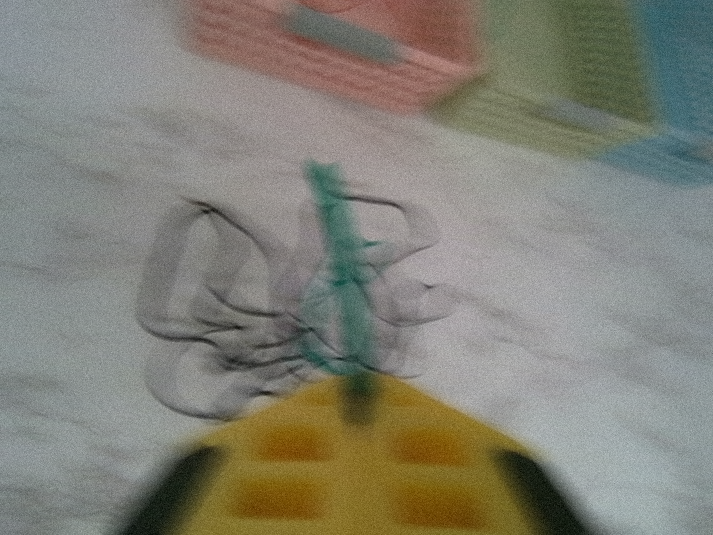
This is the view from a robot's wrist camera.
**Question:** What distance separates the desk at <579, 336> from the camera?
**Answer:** 41.6 cm

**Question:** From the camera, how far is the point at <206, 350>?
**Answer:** 27.6 cm

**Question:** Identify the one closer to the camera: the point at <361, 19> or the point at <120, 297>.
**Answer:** The point at <120, 297>

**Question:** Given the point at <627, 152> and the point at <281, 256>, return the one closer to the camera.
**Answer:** The point at <281, 256>

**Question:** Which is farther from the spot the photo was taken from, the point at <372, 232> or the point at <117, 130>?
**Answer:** The point at <372, 232>

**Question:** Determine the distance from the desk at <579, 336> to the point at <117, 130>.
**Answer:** 42.6 cm

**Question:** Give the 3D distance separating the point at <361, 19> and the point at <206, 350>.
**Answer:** 31.6 cm

